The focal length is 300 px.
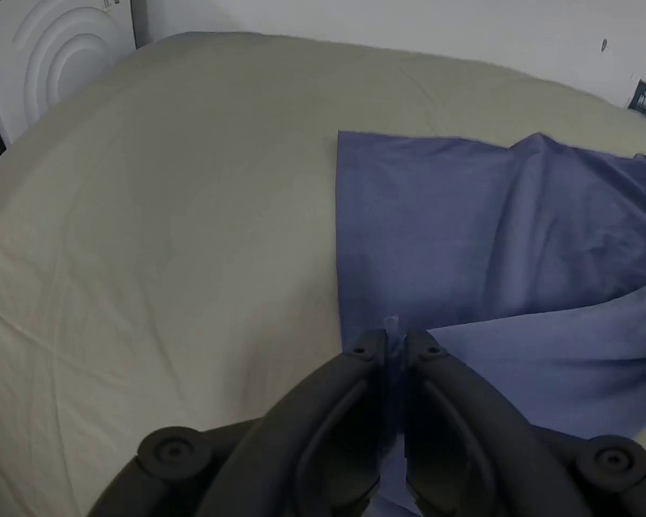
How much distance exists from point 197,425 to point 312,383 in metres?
0.126

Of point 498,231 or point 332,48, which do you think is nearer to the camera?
point 498,231

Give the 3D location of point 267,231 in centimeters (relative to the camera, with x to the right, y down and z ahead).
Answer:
(-4.6, -2.1, 24.9)

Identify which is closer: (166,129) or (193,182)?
(193,182)

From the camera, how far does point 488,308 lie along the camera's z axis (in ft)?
0.641

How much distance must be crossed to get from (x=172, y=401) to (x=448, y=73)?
70.4 cm

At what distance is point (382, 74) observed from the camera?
493mm

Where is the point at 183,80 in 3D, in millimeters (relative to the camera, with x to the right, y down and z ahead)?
(-281, -310, 474)

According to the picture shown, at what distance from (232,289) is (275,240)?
0.053 m

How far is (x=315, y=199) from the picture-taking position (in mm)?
271

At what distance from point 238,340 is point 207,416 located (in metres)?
0.053

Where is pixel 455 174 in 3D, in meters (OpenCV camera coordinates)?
(0.135, -0.086, 0.281)

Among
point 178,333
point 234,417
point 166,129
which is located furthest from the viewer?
point 166,129

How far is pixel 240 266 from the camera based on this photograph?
0.751 feet

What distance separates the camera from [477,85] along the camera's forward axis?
0.488 metres

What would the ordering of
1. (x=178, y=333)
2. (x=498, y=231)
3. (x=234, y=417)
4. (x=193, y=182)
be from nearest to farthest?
(x=234, y=417), (x=178, y=333), (x=498, y=231), (x=193, y=182)

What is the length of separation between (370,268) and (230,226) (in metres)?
0.122

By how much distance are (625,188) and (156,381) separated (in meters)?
0.511

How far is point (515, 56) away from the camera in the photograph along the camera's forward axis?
2.084 feet

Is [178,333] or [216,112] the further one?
[216,112]

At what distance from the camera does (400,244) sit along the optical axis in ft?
0.769

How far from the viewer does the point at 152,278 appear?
0.729 feet

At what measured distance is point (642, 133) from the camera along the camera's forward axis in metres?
0.425
